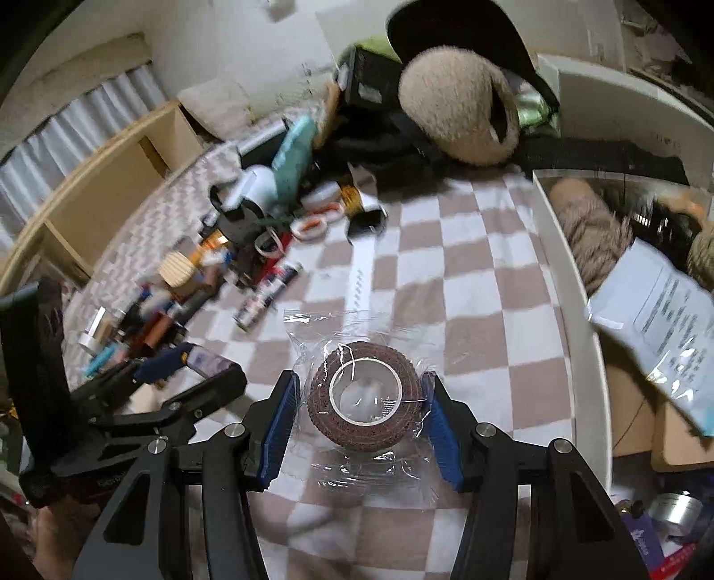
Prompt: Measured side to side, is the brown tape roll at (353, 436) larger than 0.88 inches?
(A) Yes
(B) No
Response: A

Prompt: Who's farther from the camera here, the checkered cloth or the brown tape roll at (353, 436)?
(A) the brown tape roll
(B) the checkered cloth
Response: B

